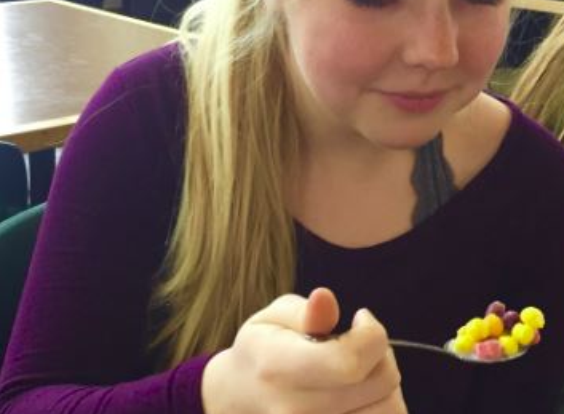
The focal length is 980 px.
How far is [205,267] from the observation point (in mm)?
906

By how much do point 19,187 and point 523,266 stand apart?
78 cm

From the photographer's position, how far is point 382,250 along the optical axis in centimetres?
93

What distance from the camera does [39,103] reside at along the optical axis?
176 cm

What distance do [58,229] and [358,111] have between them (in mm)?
290

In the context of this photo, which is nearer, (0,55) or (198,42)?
(198,42)

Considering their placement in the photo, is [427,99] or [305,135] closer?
[427,99]

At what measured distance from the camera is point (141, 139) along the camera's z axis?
2.98 feet

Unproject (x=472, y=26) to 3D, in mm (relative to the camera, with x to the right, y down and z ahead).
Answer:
(153, -146, 788)

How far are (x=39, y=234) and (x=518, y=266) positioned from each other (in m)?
0.48

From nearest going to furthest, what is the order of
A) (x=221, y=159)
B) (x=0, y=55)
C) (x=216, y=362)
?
(x=216, y=362), (x=221, y=159), (x=0, y=55)

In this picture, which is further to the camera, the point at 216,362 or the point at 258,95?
the point at 258,95

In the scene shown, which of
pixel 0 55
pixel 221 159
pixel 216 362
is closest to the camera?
pixel 216 362

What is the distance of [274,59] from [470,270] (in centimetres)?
28

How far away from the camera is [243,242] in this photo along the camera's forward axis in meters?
0.89

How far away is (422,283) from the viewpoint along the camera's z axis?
95 cm

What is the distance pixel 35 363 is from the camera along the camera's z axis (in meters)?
0.84

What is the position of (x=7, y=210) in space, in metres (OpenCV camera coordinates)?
(-0.41, 0.00, 1.44)

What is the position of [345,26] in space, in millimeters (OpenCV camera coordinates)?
(50, -141, 763)

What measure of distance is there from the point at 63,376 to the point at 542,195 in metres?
0.51

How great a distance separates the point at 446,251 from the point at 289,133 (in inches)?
7.6

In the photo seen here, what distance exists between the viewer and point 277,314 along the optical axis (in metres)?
0.64

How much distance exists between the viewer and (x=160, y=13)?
393 centimetres
